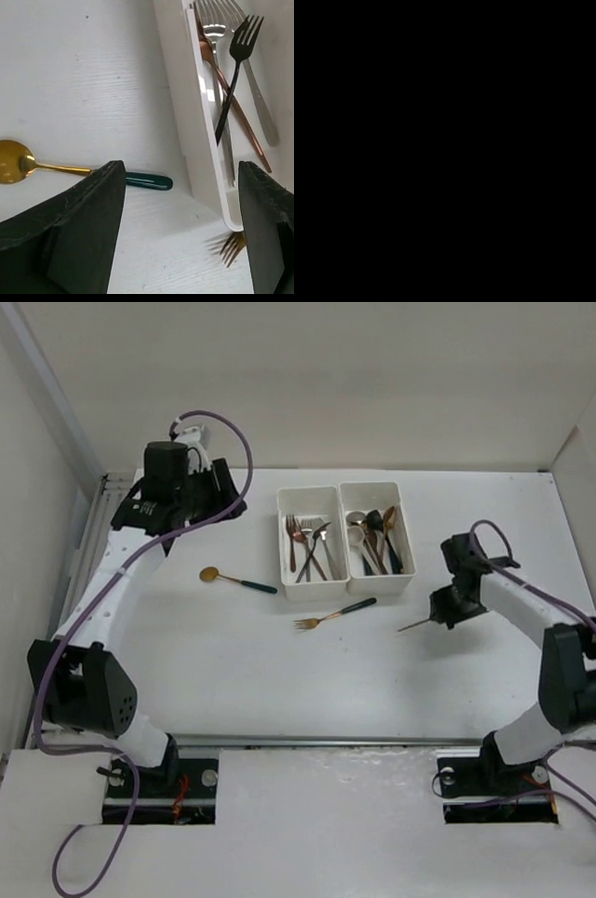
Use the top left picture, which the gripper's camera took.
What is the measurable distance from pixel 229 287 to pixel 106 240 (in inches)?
13.44

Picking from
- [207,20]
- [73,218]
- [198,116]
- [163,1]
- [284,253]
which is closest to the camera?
[284,253]

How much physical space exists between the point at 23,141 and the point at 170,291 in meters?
0.219

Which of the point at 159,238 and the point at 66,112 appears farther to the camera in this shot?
the point at 159,238

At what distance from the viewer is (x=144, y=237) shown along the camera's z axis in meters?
0.393

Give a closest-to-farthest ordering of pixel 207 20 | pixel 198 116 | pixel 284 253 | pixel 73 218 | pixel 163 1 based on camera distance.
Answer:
pixel 284 253, pixel 73 218, pixel 198 116, pixel 163 1, pixel 207 20

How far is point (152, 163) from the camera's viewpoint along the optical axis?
39.5 centimetres

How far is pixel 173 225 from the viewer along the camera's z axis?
402mm

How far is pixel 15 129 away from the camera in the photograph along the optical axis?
1.184 ft

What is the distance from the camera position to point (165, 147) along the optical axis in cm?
39.9

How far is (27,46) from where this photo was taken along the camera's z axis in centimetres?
36.3

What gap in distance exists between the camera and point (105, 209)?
0.400ft

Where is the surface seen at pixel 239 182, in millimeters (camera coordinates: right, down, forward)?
(36, 14, 139)

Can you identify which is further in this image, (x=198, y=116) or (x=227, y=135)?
(x=227, y=135)

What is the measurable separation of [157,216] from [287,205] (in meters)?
0.313

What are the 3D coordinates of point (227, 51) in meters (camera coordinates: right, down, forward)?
(0.094, -0.112, 0.413)

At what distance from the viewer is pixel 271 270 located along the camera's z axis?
0.083 meters

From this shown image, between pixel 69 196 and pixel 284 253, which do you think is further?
pixel 69 196

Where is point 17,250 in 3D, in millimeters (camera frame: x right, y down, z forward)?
(-22, 18, 66)

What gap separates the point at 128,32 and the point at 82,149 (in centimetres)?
13.3

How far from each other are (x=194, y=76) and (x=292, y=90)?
5.46 inches

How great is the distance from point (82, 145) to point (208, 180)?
0.434 ft

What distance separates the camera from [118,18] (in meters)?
0.386
